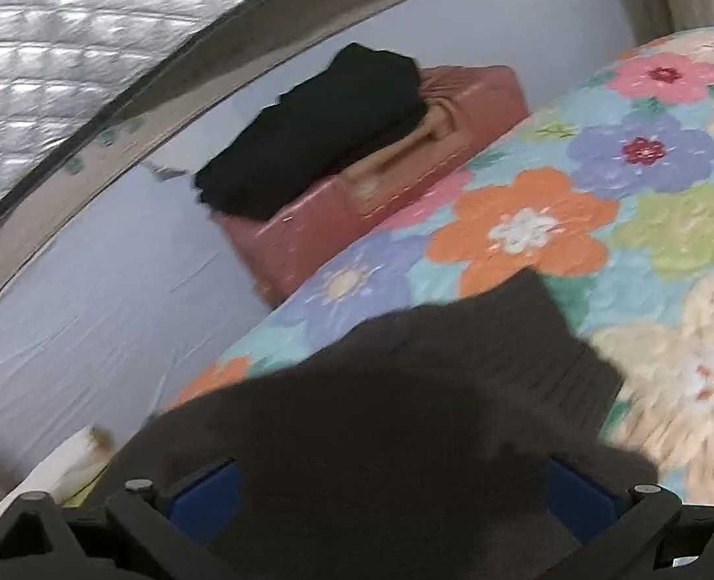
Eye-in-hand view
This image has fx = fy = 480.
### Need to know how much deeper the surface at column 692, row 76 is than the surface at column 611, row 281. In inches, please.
6.0

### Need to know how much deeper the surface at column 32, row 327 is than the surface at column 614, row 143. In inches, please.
10.0

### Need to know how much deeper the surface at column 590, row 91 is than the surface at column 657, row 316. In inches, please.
10.5

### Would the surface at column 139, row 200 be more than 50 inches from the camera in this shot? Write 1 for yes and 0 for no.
0

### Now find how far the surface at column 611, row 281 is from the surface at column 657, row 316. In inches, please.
2.0

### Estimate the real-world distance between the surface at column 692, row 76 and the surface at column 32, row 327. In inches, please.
41.0

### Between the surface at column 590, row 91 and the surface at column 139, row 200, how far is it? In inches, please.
26.4

